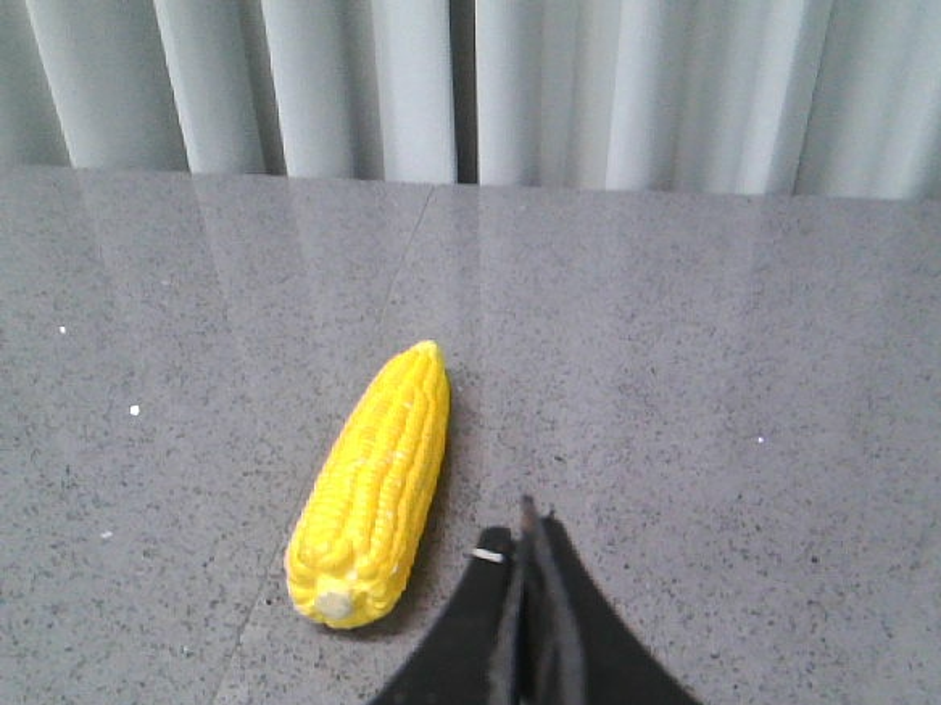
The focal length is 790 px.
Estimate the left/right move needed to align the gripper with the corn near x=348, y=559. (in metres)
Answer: 0.064 metres to the left.
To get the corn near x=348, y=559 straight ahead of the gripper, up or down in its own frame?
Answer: Down.
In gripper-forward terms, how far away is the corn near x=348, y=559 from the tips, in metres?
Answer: 0.152 metres.
